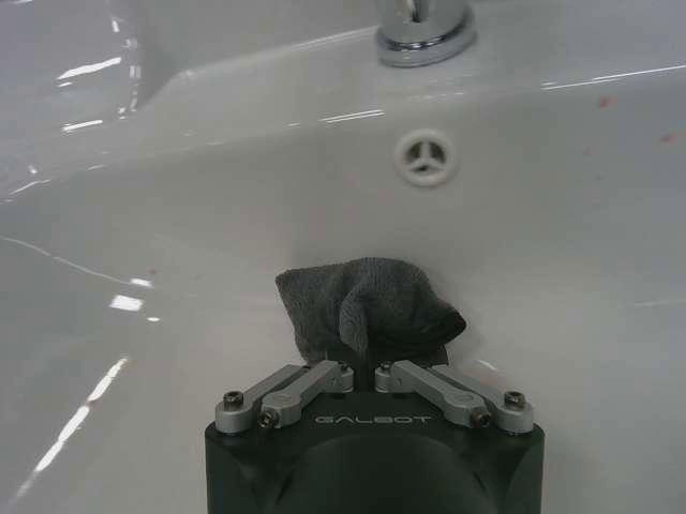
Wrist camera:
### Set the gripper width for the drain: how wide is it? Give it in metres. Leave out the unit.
0.027

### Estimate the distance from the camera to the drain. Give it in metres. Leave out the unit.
0.187

